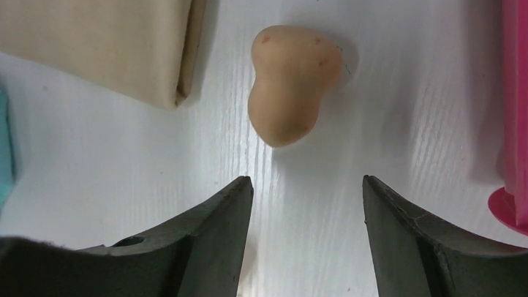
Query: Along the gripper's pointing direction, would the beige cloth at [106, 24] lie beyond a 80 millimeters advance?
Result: No
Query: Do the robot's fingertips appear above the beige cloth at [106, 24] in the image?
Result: No
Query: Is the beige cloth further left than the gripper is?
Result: Yes
